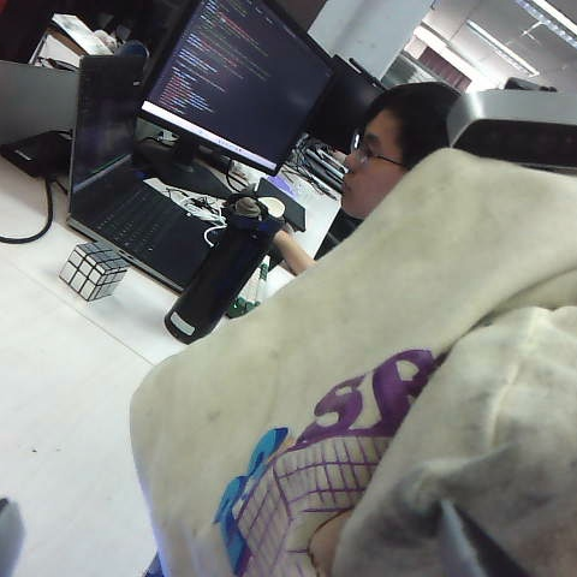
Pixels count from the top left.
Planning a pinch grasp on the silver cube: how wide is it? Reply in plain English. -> About 7.7 centimetres, judging by the image.
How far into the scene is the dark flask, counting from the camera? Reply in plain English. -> The depth is 79.8 centimetres.
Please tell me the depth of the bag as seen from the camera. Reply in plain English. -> Close to 13.9 centimetres.
